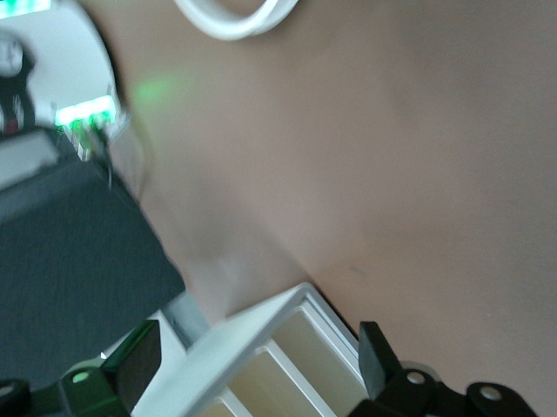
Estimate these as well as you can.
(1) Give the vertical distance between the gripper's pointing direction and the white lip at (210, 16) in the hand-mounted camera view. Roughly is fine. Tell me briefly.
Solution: Should be 22 centimeters up.
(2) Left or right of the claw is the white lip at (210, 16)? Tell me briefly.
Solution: Left, as far as I can tell.
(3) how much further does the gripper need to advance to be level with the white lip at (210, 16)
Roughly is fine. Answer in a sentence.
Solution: It's 14 centimeters.
